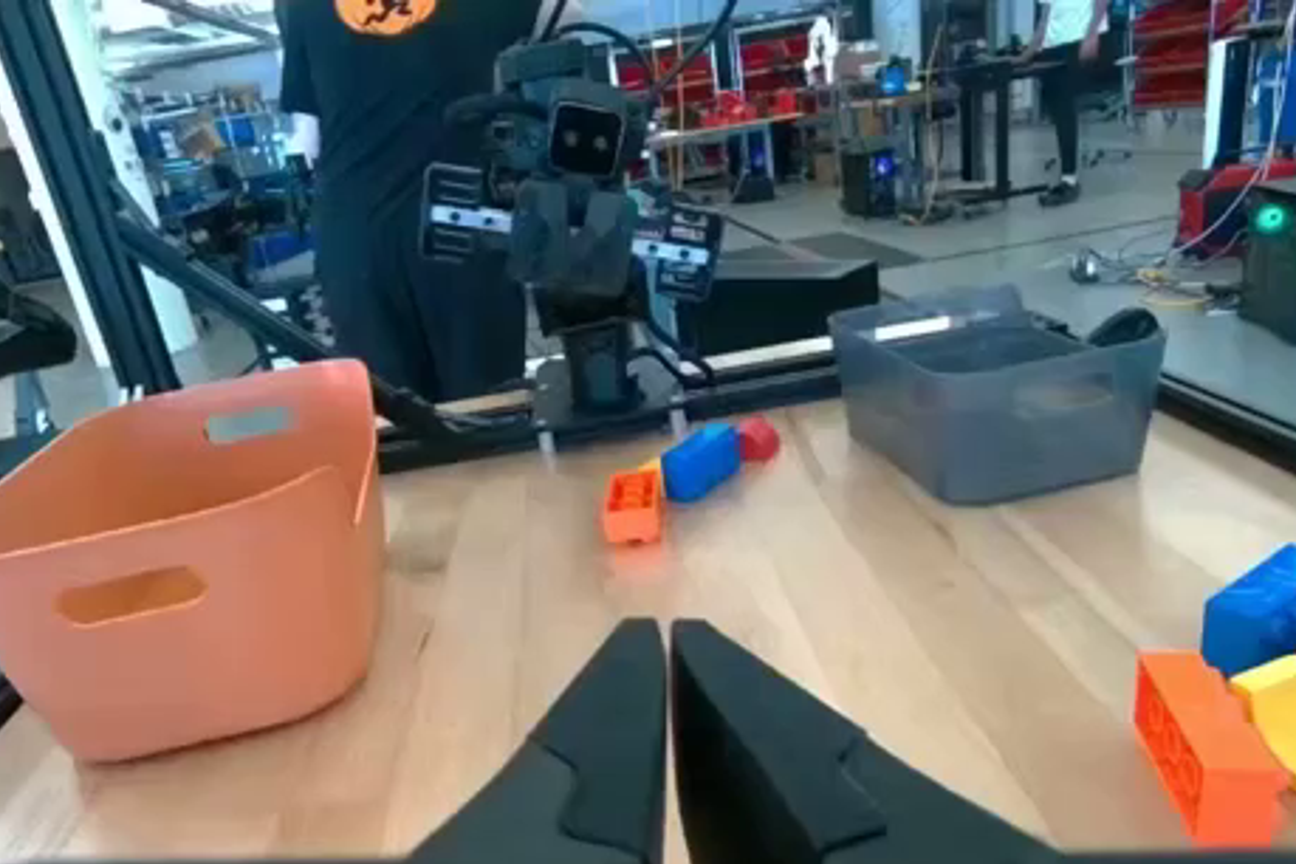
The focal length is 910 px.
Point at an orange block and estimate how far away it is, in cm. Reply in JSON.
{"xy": [1224, 777], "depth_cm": 26.7}
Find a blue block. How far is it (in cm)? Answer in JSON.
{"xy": [701, 461], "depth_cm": 59.1}
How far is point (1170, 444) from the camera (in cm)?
54.8
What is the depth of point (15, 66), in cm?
62.7
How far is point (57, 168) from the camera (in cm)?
65.1
